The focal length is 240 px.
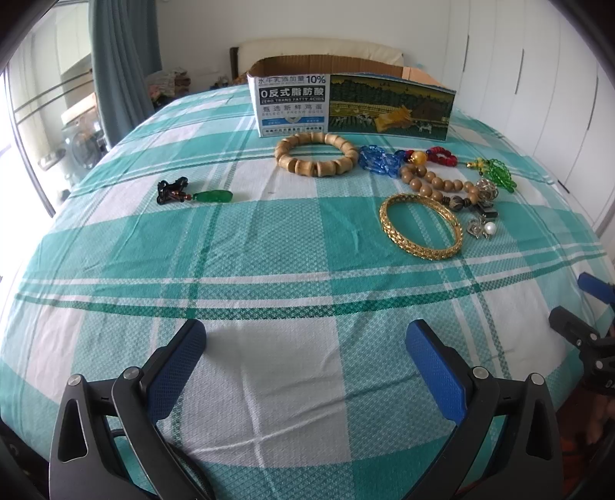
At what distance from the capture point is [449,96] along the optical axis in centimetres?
22.5

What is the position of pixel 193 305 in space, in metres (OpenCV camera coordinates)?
(-0.062, 0.028, 0.120)

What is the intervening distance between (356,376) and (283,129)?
0.893ft

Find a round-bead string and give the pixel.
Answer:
(434, 183)

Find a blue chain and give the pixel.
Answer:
(379, 160)

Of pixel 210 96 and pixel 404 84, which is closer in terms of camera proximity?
pixel 404 84

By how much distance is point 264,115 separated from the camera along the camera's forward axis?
24.5cm

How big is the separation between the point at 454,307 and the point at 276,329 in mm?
102

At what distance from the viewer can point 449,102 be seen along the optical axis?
23.3 cm

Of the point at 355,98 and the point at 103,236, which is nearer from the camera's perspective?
the point at 103,236

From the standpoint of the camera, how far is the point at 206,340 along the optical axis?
4.19 inches

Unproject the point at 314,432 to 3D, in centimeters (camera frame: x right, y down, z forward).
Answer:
(0.4, 7.5, 8.0)

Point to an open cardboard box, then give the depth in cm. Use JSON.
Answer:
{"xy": [352, 104], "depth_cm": 24.2}

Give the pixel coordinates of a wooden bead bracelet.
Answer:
(316, 154)

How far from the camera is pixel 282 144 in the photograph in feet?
0.726

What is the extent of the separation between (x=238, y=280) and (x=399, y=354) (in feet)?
0.313

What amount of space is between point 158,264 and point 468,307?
0.199 meters

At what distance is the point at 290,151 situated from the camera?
0.236 metres

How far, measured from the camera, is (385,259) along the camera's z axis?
5.57 inches

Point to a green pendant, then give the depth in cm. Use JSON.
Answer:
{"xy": [199, 197], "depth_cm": 17.8}

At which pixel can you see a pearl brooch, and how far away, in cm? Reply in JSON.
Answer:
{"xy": [482, 227], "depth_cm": 15.8}

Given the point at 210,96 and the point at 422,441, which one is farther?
the point at 210,96

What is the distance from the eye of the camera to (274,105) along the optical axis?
238mm
